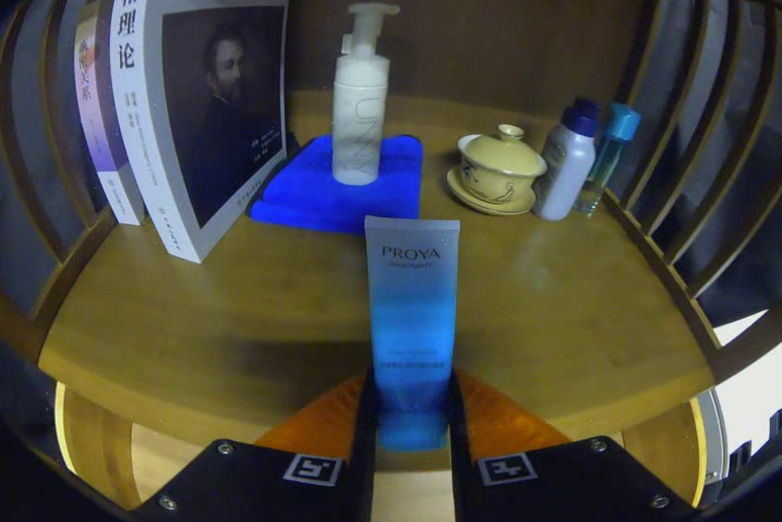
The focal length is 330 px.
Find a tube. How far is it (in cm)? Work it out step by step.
Pixel: (412, 303)
Opposite edges: (370, 333), (455, 336)
Size in the image = sqrt((455 - 370)**2 + (336 - 333)**2) = 85 px
Physical size ~ 3.2 cm
Depth = focal length * physical size / size in the image = 330 * 3.2 / 85 = 12.4 cm
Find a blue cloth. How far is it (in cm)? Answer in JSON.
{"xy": [321, 202], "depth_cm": 24.8}
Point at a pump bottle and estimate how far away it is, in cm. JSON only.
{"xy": [359, 101], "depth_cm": 22.5}
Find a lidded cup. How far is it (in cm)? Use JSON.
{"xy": [499, 167], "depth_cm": 25.3}
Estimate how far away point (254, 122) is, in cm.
23.4
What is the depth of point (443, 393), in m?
0.12
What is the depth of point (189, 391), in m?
0.13
